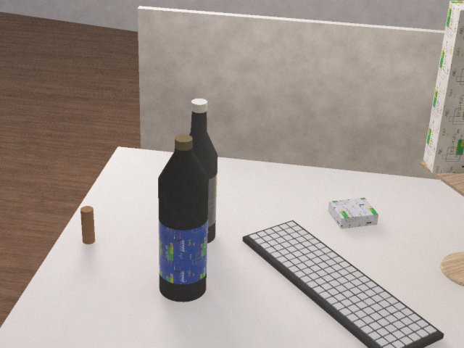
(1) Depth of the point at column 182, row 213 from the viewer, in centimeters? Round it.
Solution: Approx. 136cm
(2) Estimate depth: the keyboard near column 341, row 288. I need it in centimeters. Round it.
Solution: Approx. 147cm
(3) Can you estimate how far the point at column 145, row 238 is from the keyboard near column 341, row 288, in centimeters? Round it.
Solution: Approx. 42cm
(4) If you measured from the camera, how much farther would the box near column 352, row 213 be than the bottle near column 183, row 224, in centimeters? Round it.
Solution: Approx. 33cm
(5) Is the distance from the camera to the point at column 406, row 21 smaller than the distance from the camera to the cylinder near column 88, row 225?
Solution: No
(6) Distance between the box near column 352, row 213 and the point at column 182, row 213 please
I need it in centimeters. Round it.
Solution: Approx. 48cm
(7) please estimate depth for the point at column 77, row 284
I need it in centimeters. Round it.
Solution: Approx. 149cm
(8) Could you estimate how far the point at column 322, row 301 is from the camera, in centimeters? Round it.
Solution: Approx. 144cm
